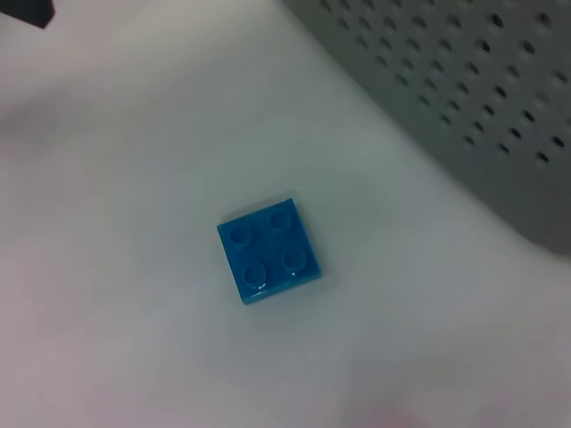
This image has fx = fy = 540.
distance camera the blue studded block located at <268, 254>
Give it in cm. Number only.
20.5
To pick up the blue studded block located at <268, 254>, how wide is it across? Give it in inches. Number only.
1.3
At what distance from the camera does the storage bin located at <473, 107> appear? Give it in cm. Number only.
17.0
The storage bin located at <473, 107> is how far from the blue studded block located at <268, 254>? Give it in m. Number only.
0.089
